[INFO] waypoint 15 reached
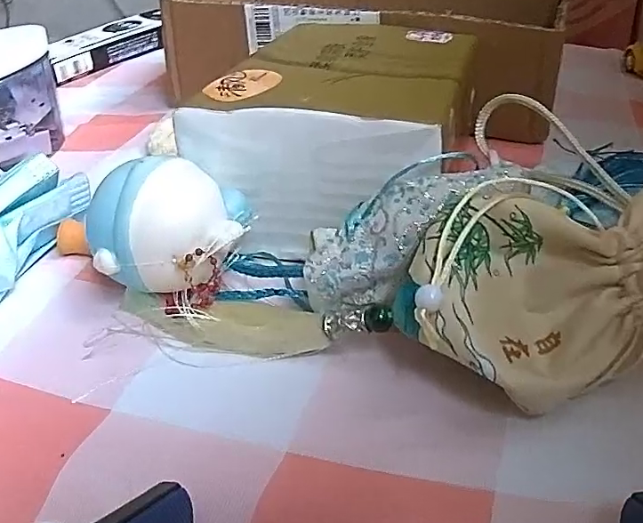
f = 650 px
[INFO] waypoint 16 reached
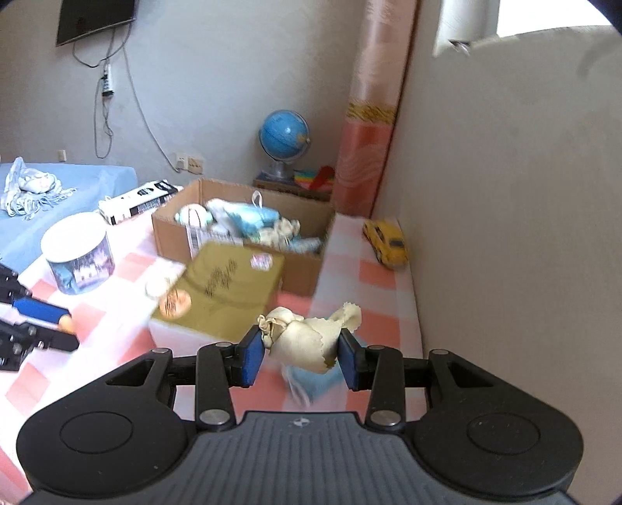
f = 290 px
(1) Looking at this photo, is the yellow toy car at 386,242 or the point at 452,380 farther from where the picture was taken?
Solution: the yellow toy car at 386,242
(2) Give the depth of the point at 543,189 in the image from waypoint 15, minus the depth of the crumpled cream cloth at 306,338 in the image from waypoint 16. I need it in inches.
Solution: 2.9 in
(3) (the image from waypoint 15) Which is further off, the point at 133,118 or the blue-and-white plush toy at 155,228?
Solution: the point at 133,118
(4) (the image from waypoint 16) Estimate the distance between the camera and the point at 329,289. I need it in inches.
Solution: 14.8 in
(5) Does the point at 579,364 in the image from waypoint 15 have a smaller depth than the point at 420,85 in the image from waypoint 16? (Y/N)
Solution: Y
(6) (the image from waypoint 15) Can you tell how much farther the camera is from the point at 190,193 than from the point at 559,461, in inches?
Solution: 1.9 in
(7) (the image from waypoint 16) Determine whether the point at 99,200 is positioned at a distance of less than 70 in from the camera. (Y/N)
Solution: Y
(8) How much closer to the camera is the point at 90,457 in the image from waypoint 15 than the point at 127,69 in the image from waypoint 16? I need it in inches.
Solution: 35.8 in
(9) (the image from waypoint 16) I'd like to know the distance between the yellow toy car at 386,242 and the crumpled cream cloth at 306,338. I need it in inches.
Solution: 13.4 in
